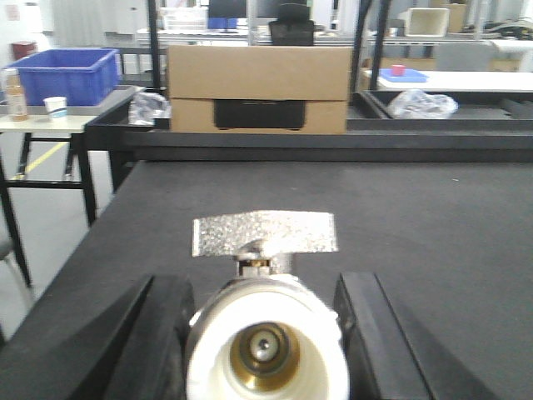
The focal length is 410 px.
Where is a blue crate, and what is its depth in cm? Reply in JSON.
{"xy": [62, 72], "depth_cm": 147.5}
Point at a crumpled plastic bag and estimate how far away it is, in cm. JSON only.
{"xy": [420, 103], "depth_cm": 164.9}
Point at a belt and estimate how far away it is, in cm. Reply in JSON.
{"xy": [433, 217], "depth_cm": 80.9}
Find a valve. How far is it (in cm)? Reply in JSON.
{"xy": [266, 354], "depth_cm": 10.6}
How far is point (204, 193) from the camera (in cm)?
89.8
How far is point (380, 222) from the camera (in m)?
0.792
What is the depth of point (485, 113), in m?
1.700
